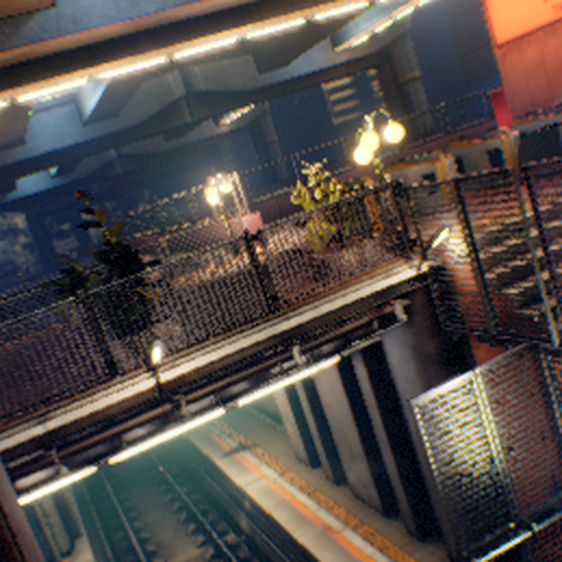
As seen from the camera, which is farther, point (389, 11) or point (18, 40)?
point (389, 11)

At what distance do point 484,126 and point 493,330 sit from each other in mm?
21478

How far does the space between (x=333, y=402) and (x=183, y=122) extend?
3066cm

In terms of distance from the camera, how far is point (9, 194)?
62.3 meters

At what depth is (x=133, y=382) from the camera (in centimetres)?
948

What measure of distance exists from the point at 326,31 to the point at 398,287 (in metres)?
28.4

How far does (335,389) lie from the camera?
51.3 ft

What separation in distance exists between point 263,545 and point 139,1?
14.9 metres

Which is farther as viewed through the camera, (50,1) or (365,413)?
(50,1)

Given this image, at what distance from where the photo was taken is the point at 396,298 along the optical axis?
1168 centimetres

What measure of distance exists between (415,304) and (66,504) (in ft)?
43.6

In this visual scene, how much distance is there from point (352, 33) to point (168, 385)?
37001 millimetres

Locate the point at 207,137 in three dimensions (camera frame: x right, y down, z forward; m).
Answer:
(-7.39, -13.81, 69.09)

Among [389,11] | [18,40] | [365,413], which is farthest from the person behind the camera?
[389,11]

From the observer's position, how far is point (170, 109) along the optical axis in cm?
4280

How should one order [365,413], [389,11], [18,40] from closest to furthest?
1. [365,413]
2. [18,40]
3. [389,11]

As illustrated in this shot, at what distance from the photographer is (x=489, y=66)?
55.9m

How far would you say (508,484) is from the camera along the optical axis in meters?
9.51

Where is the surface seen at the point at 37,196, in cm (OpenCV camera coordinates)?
(-2273, -764, 6453)

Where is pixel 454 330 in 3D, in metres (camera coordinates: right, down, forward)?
(2.70, 0.82, 10.95)

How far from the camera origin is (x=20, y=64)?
1902 cm

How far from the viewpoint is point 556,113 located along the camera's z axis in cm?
1620
